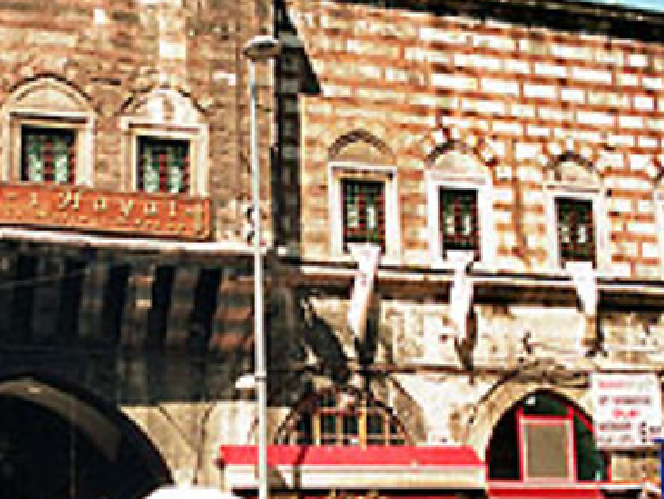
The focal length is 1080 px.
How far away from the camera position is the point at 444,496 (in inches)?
773

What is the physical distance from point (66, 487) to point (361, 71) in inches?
409

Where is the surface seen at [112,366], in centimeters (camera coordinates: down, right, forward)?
(205, -384, 1859)

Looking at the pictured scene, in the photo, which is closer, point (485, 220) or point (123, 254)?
point (123, 254)

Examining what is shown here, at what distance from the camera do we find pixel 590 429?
21.7 meters

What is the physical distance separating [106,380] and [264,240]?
370 centimetres

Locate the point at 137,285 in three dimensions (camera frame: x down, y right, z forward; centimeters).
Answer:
(60, -329, 1804)

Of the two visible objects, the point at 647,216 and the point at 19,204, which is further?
the point at 647,216

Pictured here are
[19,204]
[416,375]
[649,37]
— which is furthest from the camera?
[649,37]

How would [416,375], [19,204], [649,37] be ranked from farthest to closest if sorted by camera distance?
[649,37]
[416,375]
[19,204]

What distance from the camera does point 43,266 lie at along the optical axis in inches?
693

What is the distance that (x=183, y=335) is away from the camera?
61.9ft

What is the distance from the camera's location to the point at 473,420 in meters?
20.6

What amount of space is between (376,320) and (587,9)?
833 cm

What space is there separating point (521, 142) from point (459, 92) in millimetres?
1601

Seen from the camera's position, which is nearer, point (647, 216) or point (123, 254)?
point (123, 254)

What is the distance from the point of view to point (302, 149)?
20.9m

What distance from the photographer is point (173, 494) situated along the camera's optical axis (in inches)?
599

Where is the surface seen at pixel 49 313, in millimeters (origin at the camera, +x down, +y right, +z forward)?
(1067, -4831, 18003)

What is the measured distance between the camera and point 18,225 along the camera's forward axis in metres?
17.3

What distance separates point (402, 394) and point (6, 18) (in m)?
9.88

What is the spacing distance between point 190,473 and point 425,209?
6.93 metres

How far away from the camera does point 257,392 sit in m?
17.0
